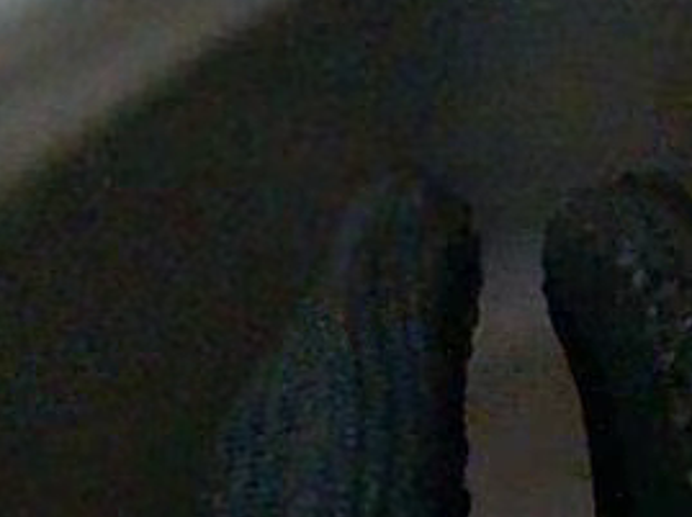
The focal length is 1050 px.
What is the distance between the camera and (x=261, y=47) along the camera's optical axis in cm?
23.1

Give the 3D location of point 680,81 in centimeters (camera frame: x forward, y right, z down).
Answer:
(30.8, 10.3, -5.4)

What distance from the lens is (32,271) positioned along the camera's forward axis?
0.190 m

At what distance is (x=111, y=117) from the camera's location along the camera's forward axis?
0.200 metres

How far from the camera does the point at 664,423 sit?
2.67 inches

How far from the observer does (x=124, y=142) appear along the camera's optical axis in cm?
20.5

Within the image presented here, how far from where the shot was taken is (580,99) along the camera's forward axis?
1.012 feet

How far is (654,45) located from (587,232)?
9.32 inches

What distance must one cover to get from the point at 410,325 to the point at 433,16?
213 mm

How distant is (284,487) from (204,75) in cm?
16.5

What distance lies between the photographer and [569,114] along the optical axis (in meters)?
0.311

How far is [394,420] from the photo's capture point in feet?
0.220

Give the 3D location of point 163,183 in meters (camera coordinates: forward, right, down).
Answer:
(0.216, -0.037, -0.016)

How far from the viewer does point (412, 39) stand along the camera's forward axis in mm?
272

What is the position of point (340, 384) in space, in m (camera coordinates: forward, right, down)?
(0.069, 0.000, 0.008)
